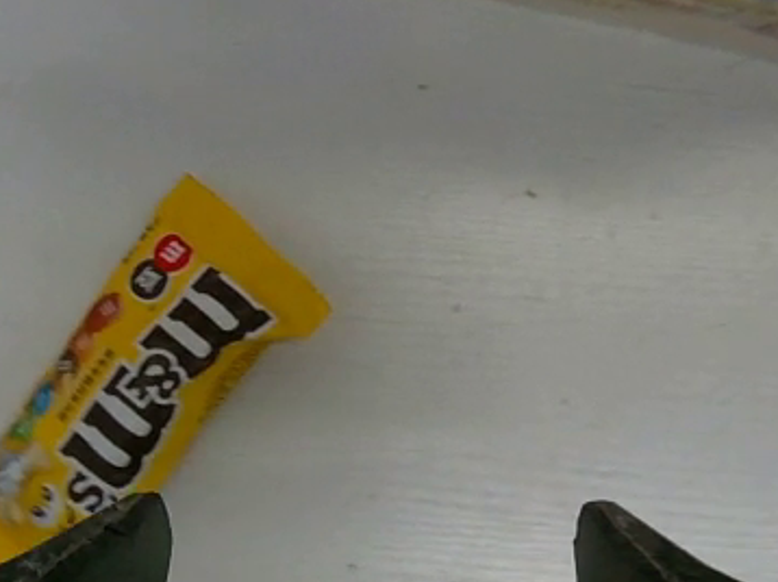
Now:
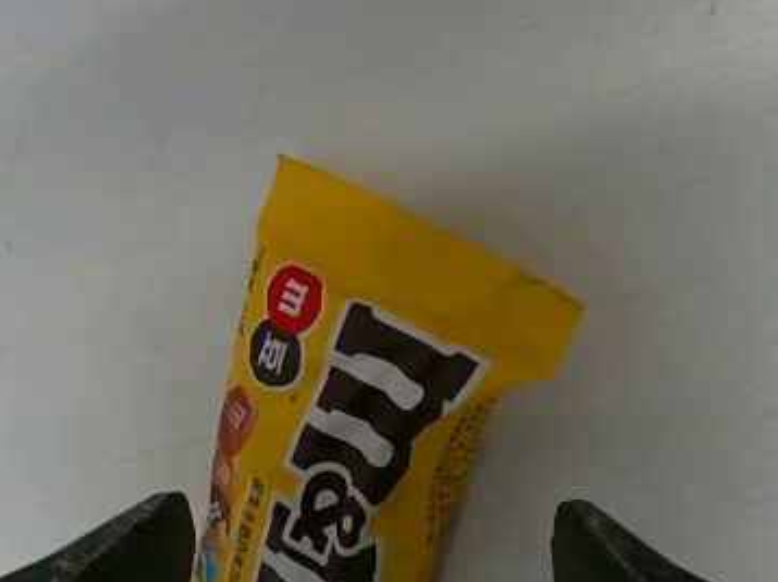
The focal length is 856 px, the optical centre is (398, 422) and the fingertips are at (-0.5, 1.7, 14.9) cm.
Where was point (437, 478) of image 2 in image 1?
[223, 376]
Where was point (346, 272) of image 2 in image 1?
[210, 249]
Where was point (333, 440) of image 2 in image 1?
[170, 338]
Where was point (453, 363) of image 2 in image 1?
[258, 314]
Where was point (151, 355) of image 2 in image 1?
[48, 256]
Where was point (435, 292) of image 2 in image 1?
[260, 276]
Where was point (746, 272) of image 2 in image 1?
[412, 325]
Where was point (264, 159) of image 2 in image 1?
[171, 172]
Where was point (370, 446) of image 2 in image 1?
[195, 345]
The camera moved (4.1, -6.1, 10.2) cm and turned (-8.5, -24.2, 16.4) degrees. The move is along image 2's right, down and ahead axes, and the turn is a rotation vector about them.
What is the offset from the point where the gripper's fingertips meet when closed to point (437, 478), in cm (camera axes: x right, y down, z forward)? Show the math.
Same point in image 1: (223, 376)
Lens distortion: small
Corrected for the turn = (223, 376) rotated by (8.5, 24.2, -16.4) degrees = (561, 246)
Shift in y = 246 − 478 = -232 px
Pixels from centre = 246 − 422 = -176 px
Depth = (focal length × move down − pixels from centre × move ahead) ÷ shift = (856 × (-6.1) − (-176) × 10.2) ÷ (-232) = (-5221.6 − (-1795.2)) ÷ (-232) = -3426.4 ÷ (-232) = 14.8 cm
Right of the camera = (x − centre x) × depth ÷ focal length = (437 − 398) × 14.8 ÷ 856 = 0.7 cm
Down from the camera = (y − centre y) × depth ÷ focal length = (478 − 422) × 14.8 ÷ 856 = 1.0 cm
From the fingertips = (right, down, depth) − fingertips = (0.7, 1.0, 14.8) − (-0.5, 1.7, 14.9) = (1.2, -0.7, -0.1) cm
Would the fingertips close on that exact spot? yes
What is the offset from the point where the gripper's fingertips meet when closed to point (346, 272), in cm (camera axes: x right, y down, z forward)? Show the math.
Same point in image 1: (210, 249)
Lens distortion: small
Corrected for the turn = (210, 249) rotated by (8.5, 24.2, -16.4) degrees = (511, 125)
Shift in x = 511 − 346 = 165 px
Pixels from centre = 511 − 398 = 113 px
Depth = (focal length × move right − pixels from centre × move ahead) ÷ shift = (856 × 4.1 − 113 × 10.2) ÷ 165 = (3509.6 − 1152.6) ÷ 165 = 2357 ÷ 165 = 14.3 cm
Right of the camera = (x − centre x) × depth ÷ focal length = (346 − 398) × 14.3 ÷ 856 = -0.9 cm
Down from the camera = (y − centre y) × depth ÷ focal length = (272 − 422) × 14.3 ÷ 856 = -2.5 cm
From the fingertips = (right, down, depth) − fingertips = (-0.9, -2.5, 14.3) − (-0.5, 1.7, 14.9) = (-0.4, -4.2, -0.6) cm
Would the fingertips close on that exact spot? no
